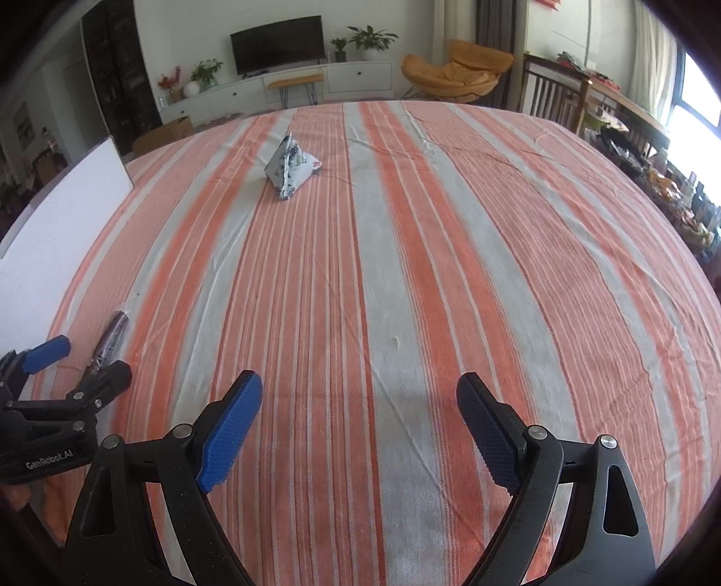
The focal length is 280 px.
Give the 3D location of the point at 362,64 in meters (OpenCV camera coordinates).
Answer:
(0.055, -2.097, 1.848)

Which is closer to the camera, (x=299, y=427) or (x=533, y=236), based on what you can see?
(x=299, y=427)

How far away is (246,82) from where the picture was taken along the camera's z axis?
6.028 ft

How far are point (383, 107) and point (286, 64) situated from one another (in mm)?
2486

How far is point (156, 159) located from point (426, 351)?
1.813 feet

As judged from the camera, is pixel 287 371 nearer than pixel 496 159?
Yes

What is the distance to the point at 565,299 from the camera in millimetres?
146

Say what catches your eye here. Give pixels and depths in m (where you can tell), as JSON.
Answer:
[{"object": "dark bar", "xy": [111, 341]}, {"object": "pyramid packet", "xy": [291, 169], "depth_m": 0.217}]

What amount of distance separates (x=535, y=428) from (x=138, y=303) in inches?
9.70

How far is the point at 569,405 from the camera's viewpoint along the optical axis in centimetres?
10.7

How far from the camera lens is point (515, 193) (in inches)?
8.67

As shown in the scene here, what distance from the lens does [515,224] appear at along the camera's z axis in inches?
7.53

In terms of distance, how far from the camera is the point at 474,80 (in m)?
1.213

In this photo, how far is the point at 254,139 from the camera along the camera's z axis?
333 mm

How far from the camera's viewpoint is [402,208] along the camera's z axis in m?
0.206

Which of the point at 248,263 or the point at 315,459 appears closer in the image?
the point at 315,459

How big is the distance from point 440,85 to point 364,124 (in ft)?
5.031

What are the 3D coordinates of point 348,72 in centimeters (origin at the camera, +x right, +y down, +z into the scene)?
(-7.5, -203.0, 190.1)
